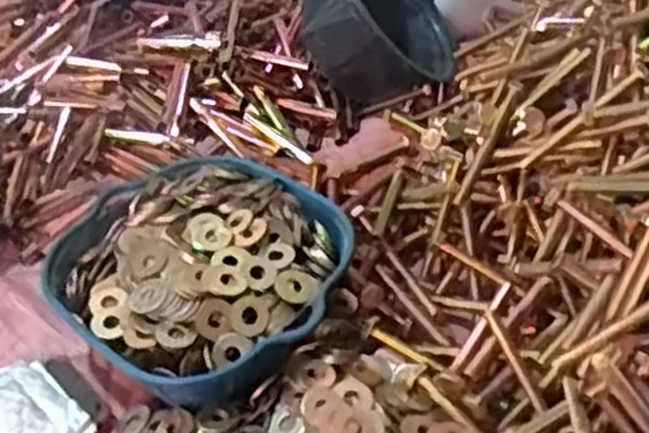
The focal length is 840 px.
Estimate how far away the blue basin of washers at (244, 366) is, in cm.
58.9
